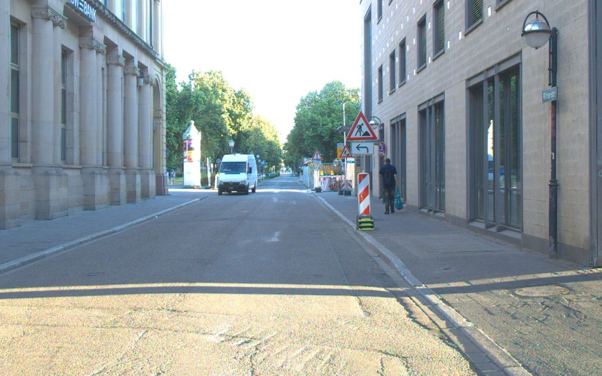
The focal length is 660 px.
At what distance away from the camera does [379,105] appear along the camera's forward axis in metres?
31.2

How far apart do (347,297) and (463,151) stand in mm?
8992

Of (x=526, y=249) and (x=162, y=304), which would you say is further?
(x=526, y=249)

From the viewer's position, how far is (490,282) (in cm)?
891

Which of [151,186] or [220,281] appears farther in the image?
[151,186]

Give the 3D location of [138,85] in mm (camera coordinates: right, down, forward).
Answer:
(-7978, -4828, 32434)

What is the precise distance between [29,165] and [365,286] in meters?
13.1

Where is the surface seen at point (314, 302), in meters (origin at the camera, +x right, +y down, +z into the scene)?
(0.16, 1.30, 7.89)

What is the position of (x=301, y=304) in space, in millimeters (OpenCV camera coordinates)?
(1, 1313, 7857)

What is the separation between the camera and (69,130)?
23076mm

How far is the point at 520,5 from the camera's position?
12.2 m

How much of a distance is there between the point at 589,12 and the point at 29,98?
50.1ft

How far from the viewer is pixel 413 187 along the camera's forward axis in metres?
22.8

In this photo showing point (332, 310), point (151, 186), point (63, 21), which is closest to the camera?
point (332, 310)

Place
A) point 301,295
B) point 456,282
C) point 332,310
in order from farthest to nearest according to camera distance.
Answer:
point 456,282 > point 301,295 > point 332,310

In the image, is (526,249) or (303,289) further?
(526,249)

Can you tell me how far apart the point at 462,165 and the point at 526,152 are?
14.5 feet

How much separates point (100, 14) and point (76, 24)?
147cm

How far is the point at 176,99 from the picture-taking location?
75.0 m

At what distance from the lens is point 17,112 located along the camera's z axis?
1883 cm

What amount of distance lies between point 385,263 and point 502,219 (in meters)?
3.41

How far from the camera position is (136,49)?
30.3m

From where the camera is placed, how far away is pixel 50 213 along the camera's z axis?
19113mm
